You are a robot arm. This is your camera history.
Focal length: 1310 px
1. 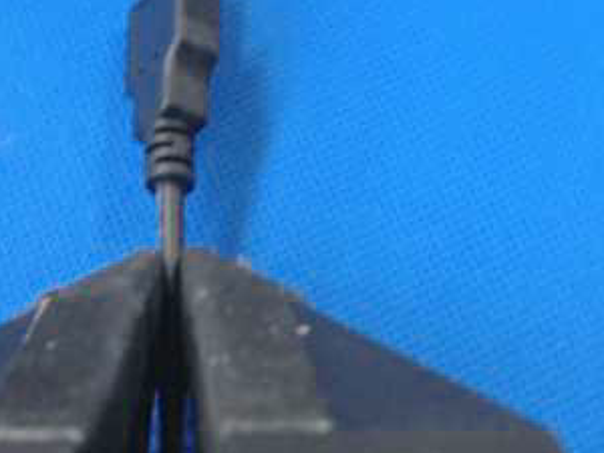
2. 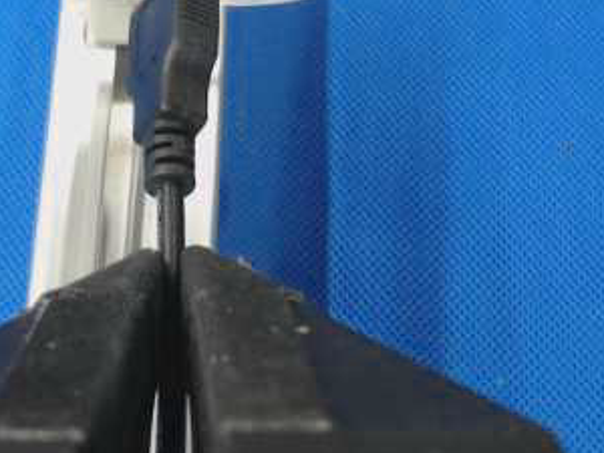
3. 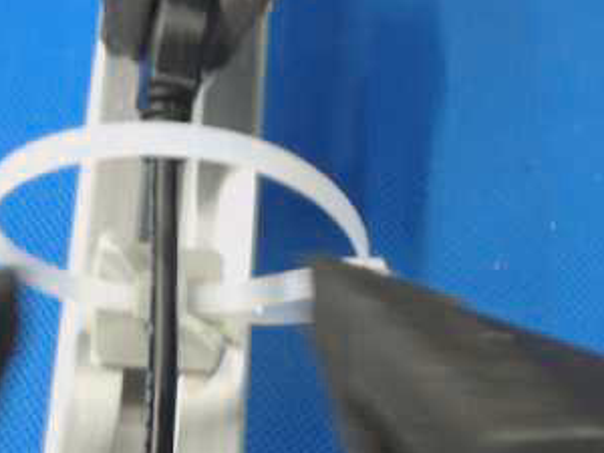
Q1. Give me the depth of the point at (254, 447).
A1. Approximately 22.2 centimeters.

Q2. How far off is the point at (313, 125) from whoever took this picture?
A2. Somewhere near 25.5 centimeters.

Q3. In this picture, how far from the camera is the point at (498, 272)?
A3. Looks like 24.5 centimeters.

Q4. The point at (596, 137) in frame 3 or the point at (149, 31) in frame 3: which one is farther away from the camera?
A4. The point at (596, 137) in frame 3 is the farther one.

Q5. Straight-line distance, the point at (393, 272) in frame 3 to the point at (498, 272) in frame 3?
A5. I get 1.9 centimeters.

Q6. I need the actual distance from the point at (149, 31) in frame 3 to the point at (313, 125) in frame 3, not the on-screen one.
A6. I get 8.9 centimeters.

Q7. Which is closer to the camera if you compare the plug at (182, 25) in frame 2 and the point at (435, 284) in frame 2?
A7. Should be the plug at (182, 25) in frame 2.

